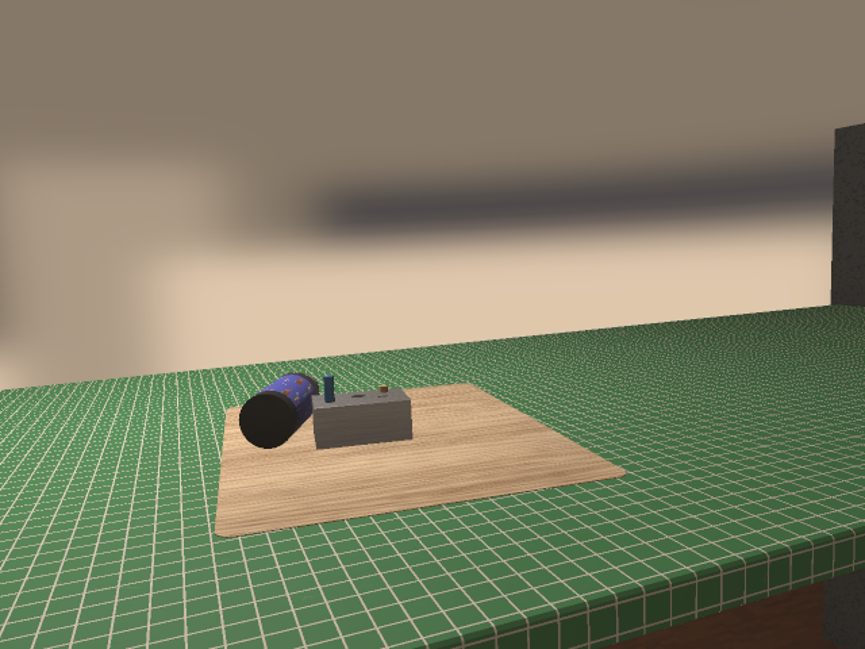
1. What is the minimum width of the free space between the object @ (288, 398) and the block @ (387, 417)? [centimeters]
0.6
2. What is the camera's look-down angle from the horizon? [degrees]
7
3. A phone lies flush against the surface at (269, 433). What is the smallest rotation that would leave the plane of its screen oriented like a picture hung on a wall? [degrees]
0
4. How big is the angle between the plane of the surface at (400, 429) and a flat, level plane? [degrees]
90
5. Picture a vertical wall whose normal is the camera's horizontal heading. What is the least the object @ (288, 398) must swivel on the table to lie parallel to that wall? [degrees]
87
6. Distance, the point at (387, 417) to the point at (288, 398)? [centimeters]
10.1
